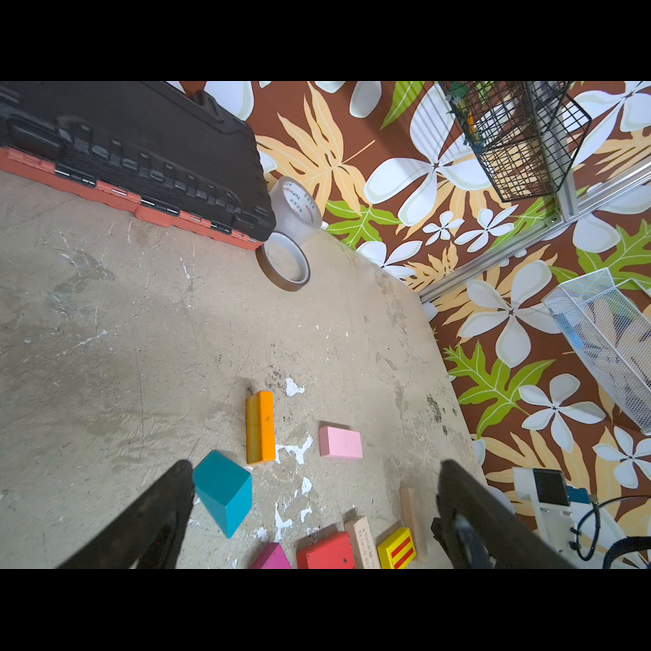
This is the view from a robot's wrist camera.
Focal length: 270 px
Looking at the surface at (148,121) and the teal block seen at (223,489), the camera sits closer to the teal block seen at (223,489).
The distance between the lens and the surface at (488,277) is 804 millimetres.
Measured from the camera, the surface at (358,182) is 534 millimetres away.
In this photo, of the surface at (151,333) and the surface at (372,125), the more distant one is the surface at (372,125).
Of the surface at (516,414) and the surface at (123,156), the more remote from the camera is the surface at (516,414).
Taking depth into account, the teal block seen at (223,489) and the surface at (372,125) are 512 millimetres apart.
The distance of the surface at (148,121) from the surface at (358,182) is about 371 millimetres.
